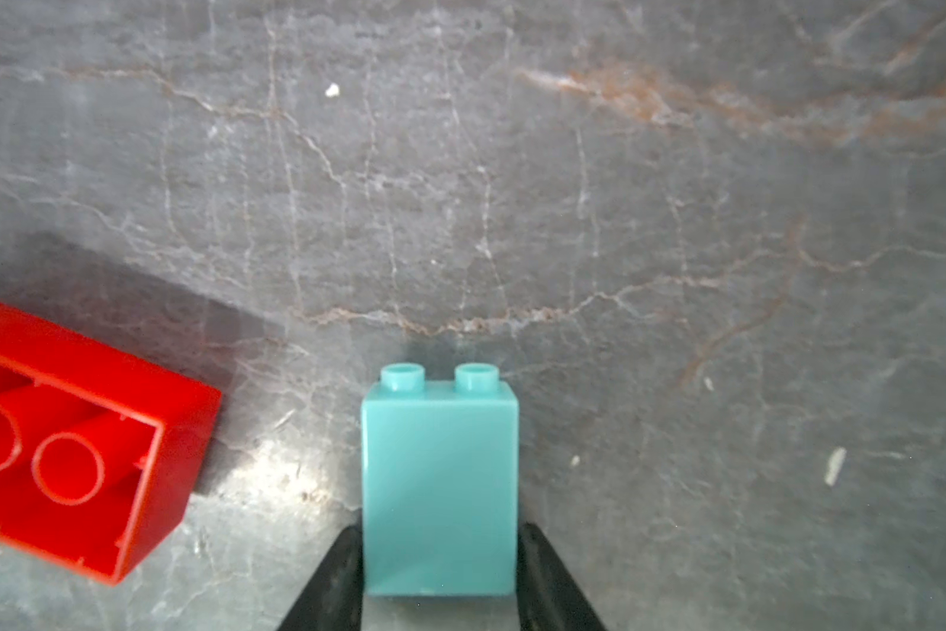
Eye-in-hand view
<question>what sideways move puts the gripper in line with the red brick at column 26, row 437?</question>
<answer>0.081 m to the left</answer>
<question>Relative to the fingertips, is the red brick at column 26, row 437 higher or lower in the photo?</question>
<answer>higher</answer>
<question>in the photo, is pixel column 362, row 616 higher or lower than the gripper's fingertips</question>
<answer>lower</answer>
